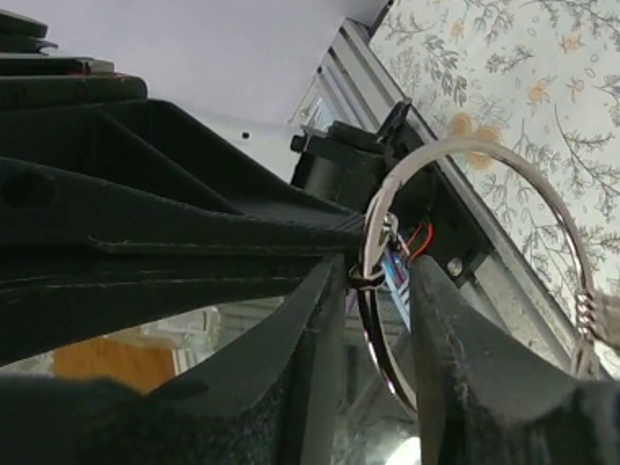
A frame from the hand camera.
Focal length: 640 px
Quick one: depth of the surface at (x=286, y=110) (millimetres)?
850 millimetres.

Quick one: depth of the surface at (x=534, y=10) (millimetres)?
511 millimetres.

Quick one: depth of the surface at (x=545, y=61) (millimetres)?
491 millimetres.

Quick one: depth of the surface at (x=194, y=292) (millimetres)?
148 millimetres.

